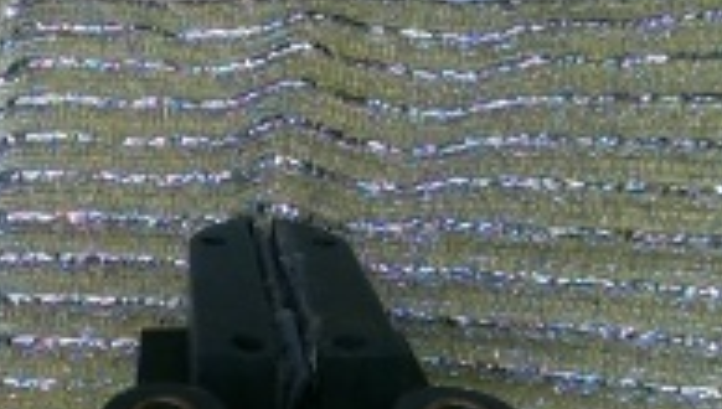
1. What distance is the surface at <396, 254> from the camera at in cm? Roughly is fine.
About 13 centimetres
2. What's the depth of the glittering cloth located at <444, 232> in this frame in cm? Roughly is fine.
About 13 centimetres
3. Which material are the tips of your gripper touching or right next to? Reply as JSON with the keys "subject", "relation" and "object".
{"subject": "gripper tips", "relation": "next to", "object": "striped shiny fabric"}
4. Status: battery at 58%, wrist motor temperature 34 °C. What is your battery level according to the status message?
The battery level is 58%.
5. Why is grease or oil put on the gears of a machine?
It reduces friction and wear between the moving teeth.
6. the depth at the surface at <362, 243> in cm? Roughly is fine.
About 13 centimetres
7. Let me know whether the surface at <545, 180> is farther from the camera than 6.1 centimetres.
Yes
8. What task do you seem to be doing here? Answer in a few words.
Gripping or pinching striped fabric
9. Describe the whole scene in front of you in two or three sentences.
A yellowish-green fabric with shiny, silvery stripes fills the view. My black gripper reaches in from the bottom with its fingers nearly closed, and the stripes bend upward into a ripple just beyond the fingertips.
